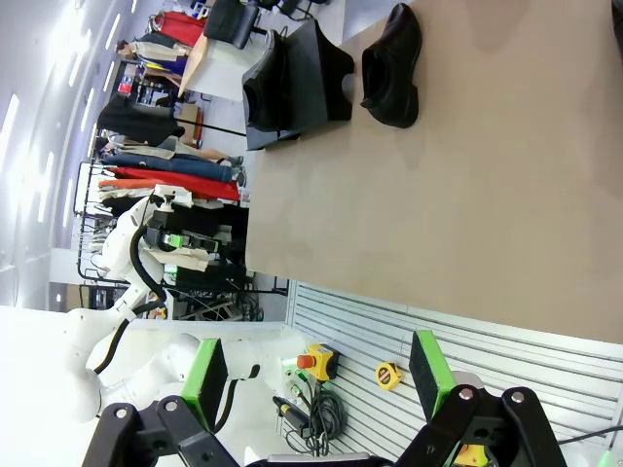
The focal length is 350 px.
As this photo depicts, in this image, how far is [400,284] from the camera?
1.892 feet

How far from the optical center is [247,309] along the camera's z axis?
11.049ft

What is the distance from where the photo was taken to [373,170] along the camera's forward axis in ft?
2.173

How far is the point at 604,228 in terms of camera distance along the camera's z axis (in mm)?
302

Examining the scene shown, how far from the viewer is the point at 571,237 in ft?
1.109

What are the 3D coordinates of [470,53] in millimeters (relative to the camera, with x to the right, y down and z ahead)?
(256, -300, 472)

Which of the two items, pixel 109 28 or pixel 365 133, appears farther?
pixel 109 28

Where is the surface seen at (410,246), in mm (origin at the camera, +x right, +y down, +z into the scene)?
(164, 11, 568)

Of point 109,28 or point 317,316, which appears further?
point 109,28

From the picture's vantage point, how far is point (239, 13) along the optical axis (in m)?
2.666

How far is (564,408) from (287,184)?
828 mm

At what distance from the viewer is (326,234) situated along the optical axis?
2.549 feet

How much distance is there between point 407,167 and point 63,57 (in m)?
5.361

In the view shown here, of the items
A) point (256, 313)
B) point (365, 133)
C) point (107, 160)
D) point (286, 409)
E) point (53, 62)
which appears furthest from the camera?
point (53, 62)

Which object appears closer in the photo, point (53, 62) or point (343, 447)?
point (343, 447)

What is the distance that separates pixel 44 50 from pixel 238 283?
4.091 m

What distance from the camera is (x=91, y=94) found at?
4.303 metres

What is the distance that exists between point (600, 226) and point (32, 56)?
532.4 cm

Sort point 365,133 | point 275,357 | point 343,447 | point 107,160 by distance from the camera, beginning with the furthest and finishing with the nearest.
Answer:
1. point 107,160
2. point 275,357
3. point 343,447
4. point 365,133

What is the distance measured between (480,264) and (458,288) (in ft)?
0.163

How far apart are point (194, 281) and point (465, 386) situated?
2.974 meters

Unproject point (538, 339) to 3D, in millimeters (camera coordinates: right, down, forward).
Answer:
(368, 159, 473)

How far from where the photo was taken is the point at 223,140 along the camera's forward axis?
4233 millimetres
